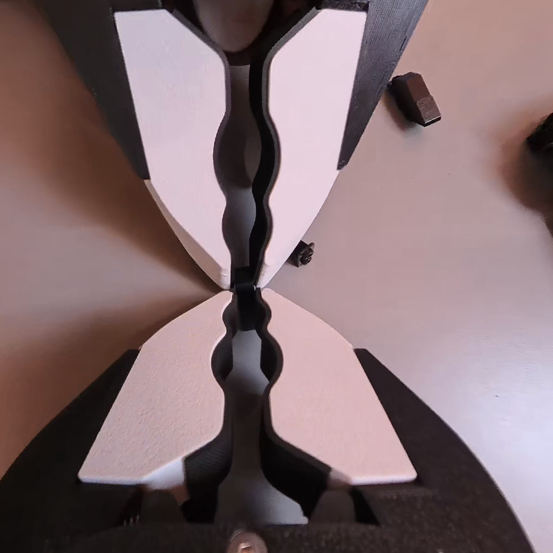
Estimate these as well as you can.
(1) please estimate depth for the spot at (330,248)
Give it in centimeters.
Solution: 16.4 cm
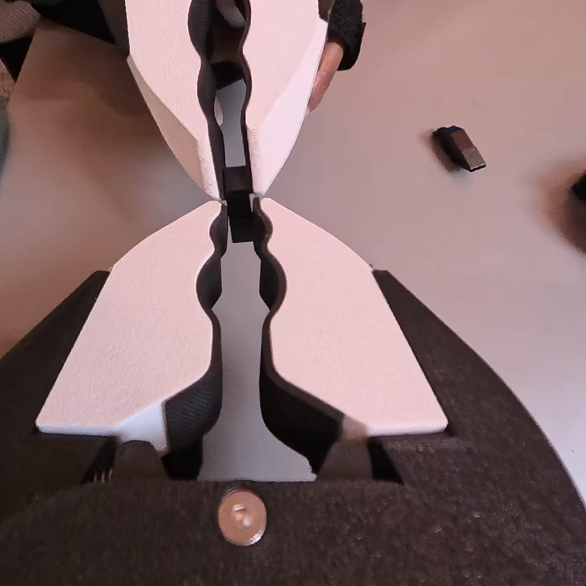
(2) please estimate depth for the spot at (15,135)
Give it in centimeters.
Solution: 22.9 cm
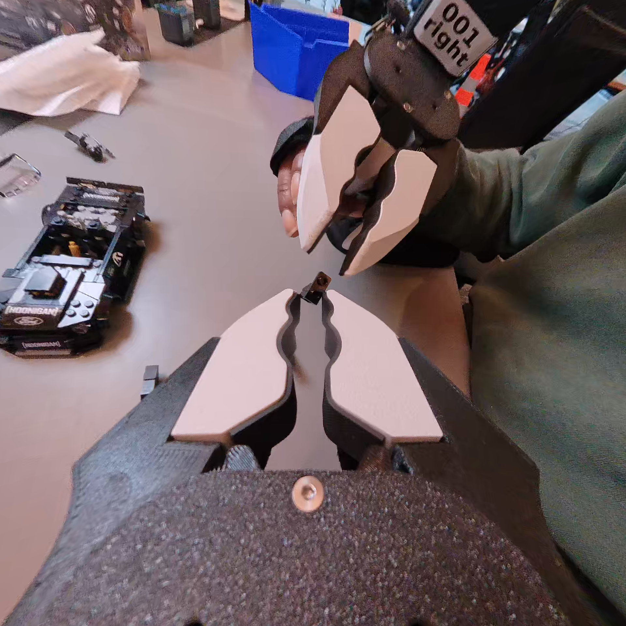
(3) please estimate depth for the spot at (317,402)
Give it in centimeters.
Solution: 21.4 cm
